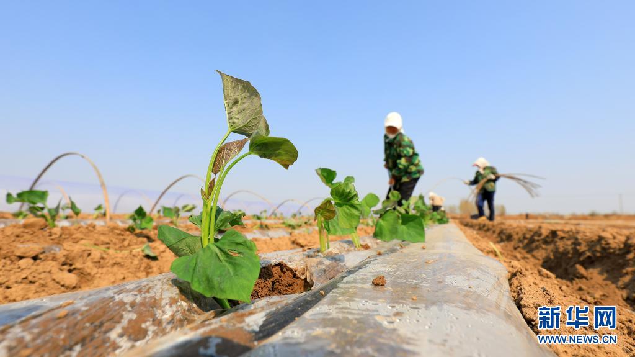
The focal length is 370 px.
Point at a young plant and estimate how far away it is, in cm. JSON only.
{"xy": [229, 249], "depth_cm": 38.0}
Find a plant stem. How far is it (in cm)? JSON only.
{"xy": [207, 192], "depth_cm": 41.1}
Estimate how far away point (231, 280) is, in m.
0.351
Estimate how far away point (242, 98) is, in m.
0.417
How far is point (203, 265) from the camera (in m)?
0.361
